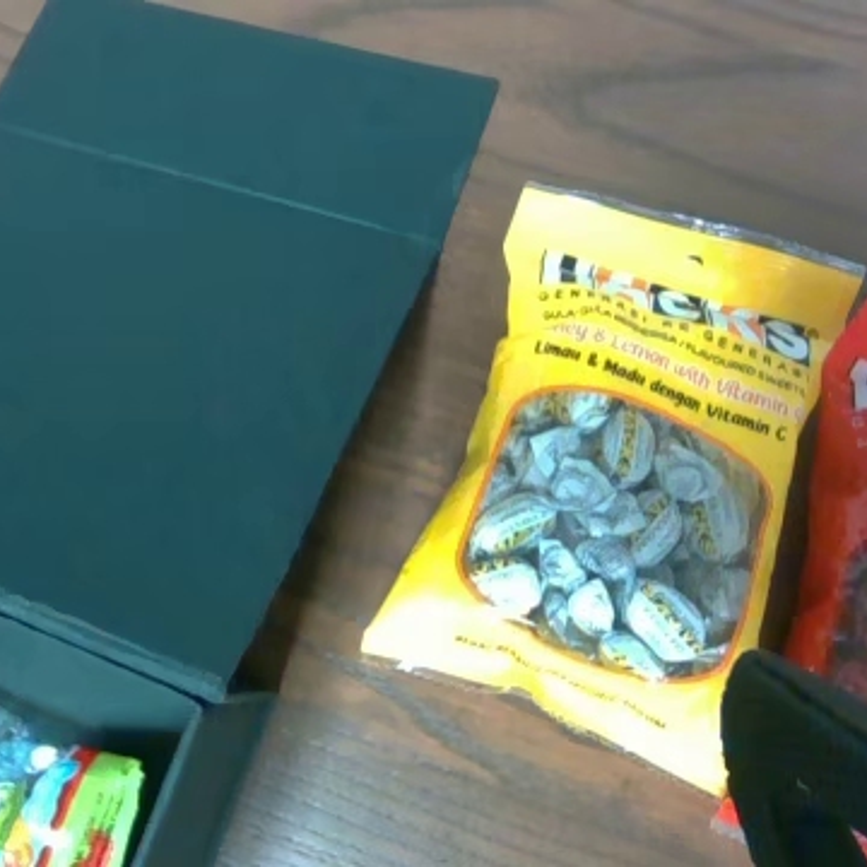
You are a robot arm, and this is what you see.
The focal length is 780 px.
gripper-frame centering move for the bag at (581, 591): Right by 7.2 cm, down by 6.4 cm.
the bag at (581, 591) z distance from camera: 22.4 cm.
